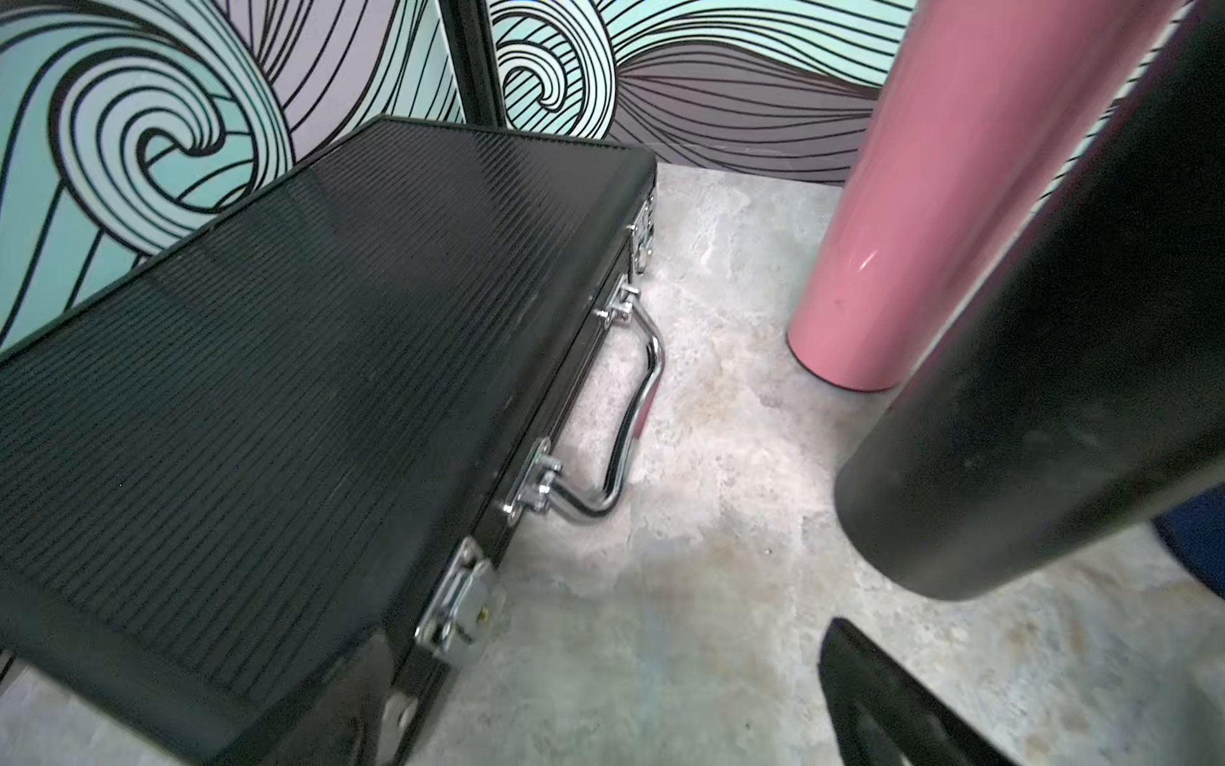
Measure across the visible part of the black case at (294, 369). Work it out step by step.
Physical size ≈ 30.2 cm
Opposite edges: (123, 721), (415, 121)
Apparent size = √((415 − 123)² + (721 − 121)²) = 667 px
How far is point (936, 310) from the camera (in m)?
0.19
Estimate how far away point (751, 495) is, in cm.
19.3
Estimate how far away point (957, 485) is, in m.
0.13
